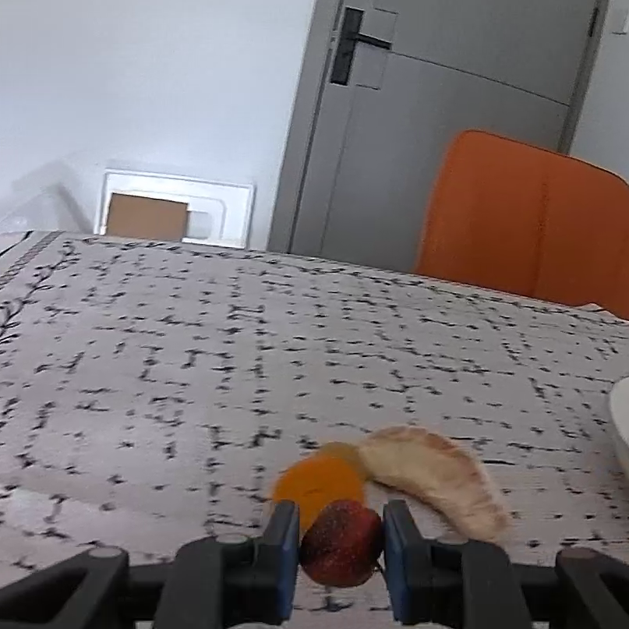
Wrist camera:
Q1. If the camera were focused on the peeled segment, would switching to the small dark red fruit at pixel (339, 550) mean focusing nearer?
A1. Yes.

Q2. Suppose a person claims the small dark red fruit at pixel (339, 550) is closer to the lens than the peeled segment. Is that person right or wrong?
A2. Right.

